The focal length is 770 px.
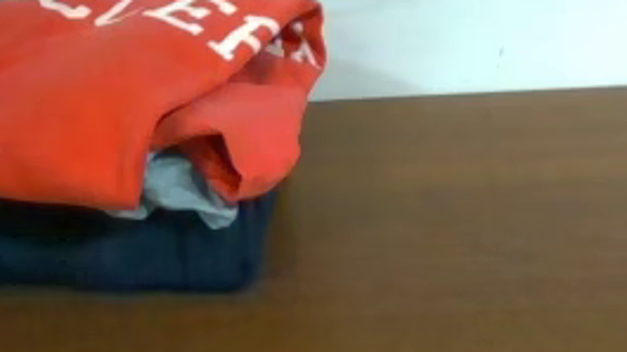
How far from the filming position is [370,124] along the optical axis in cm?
58.8

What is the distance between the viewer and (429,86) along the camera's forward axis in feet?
2.068

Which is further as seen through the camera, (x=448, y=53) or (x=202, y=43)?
(x=448, y=53)

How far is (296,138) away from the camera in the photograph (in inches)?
15.58

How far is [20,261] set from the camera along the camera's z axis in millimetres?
409

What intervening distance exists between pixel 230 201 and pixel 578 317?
0.592 feet

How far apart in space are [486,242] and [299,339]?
131 mm

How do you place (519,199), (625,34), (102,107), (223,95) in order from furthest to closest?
(625,34)
(519,199)
(223,95)
(102,107)

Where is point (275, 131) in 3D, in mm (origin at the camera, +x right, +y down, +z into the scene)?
(-19, -23, 390)

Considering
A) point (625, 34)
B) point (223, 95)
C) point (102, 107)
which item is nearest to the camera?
point (102, 107)

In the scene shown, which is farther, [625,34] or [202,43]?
[625,34]

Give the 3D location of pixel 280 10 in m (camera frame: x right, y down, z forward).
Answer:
(-0.020, -0.099, 0.463)

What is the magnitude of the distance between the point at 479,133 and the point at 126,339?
11.98 inches

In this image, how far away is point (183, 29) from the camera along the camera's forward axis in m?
0.415

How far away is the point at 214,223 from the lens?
0.389 metres

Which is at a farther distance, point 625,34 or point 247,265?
point 625,34

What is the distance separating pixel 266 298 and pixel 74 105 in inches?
5.45

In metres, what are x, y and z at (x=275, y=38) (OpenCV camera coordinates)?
(-0.023, -0.083, 0.470)

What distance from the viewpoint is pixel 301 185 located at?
510 millimetres

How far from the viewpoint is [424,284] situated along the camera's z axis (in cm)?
40.8

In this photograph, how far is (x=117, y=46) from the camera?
1.301 ft

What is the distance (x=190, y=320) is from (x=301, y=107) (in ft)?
0.426

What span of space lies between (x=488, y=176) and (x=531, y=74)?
0.512 ft
